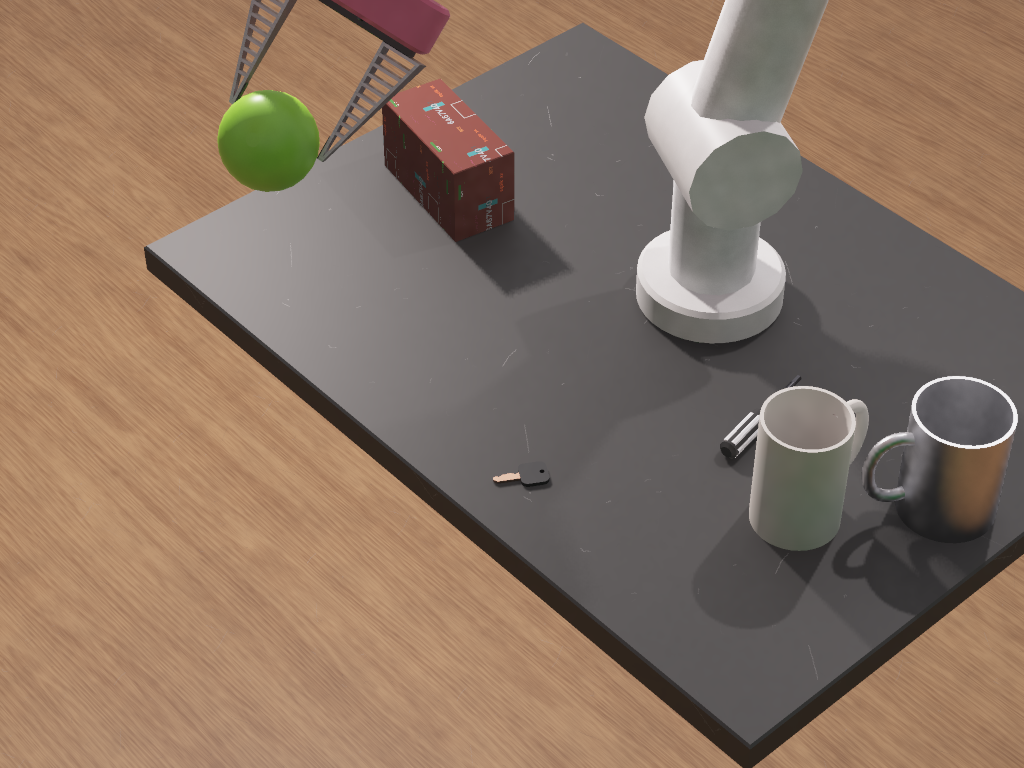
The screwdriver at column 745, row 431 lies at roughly 173 cm from the camera.
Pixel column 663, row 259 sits 186 cm from the camera.
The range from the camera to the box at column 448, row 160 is 189 cm.
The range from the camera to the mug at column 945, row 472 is 161 cm.
